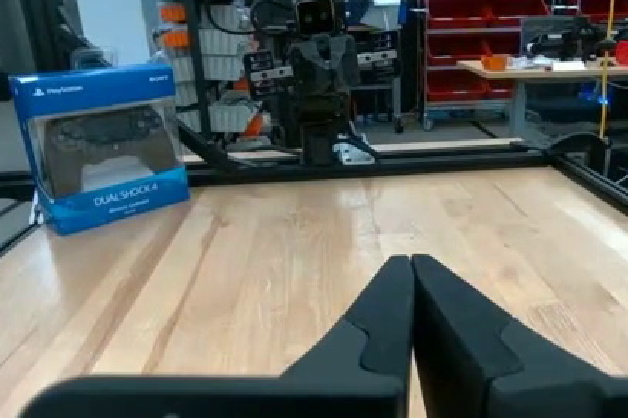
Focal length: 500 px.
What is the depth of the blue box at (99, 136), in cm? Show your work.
Physical size ~ 18.2 cm
Endpoints: (90, 71), (111, 221)
Size in the image = sqrt((111 - 90)**2 + (221 - 71)**2) = 151 px
Depth = focal length * physical size / size in the image = 500 * 18.2 / 151 = 60.3 cm
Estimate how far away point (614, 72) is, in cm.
240.0
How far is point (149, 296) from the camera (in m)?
0.448
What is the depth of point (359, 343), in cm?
6.5
